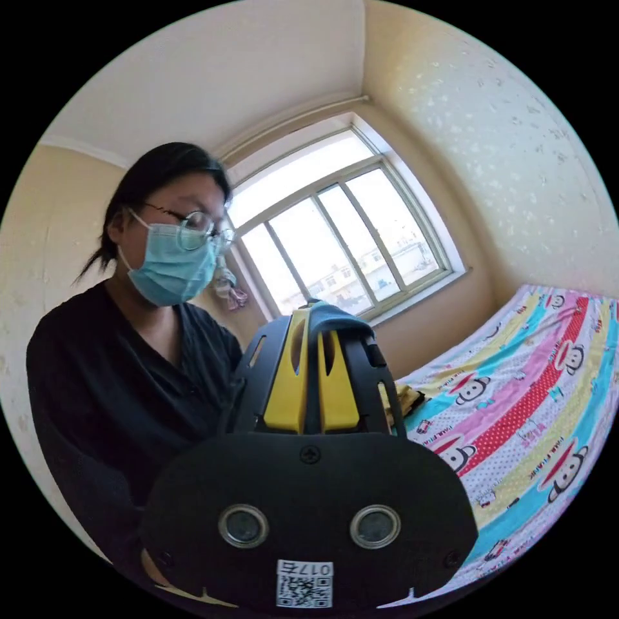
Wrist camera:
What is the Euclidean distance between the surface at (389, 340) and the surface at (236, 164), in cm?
Just about 189.3 cm.
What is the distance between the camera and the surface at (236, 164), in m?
Depth: 1.163 m.
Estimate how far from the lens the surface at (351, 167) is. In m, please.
Roughly 1.216 m from the viewpoint.
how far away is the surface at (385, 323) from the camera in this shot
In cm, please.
The depth is 116.4 cm.
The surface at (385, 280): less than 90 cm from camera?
no
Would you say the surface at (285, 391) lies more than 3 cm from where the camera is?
yes
